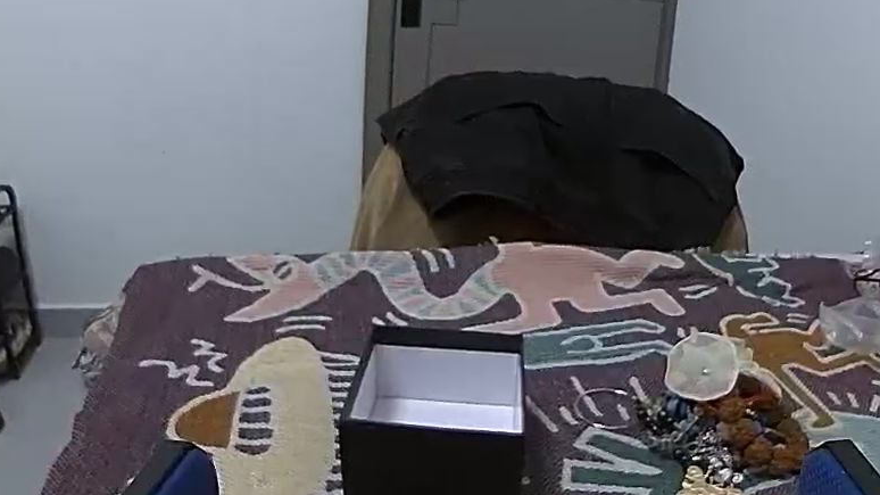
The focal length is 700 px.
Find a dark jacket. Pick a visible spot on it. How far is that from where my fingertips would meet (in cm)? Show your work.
Where the fingertips would meet: pixel (503, 423), depth ~ 13.1 cm
Dark jacket: pixel (614, 165), depth ~ 90.9 cm
Forward = object depth - fingertip depth = 90.9 - 13.1 = 77.8 cm
Right of the fingertips ~ 14.5 cm
Down from the fingertips ~ -13.3 cm
Straight-line distance = sqrt(forward**2 + right**2 + down**2) = sqrt(77.8**2 + 14.5**2 + (-13.3)**2) = 80.2 cm
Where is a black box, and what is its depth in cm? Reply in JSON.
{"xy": [443, 443], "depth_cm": 36.8}
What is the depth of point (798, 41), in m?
1.441
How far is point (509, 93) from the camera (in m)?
0.924
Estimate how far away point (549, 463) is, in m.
0.436
